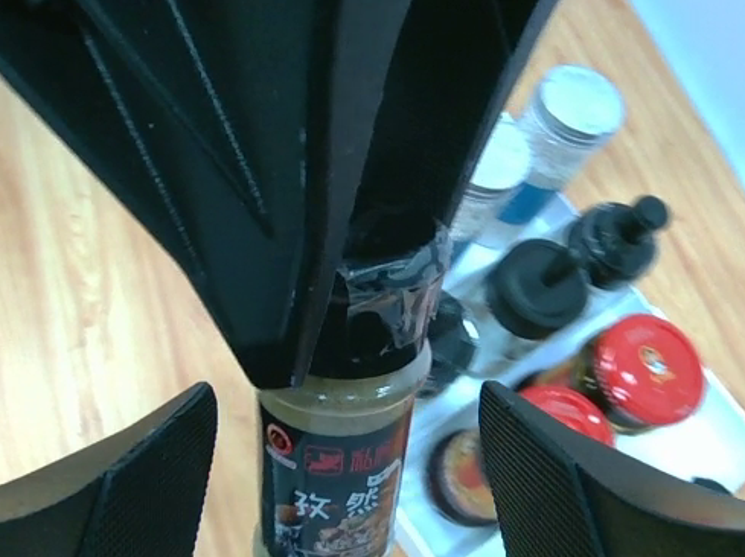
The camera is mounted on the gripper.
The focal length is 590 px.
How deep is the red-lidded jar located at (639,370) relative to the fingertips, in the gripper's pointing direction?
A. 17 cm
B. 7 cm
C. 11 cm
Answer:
C.
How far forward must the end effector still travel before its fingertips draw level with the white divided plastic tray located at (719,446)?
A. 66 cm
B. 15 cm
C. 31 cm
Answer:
B.
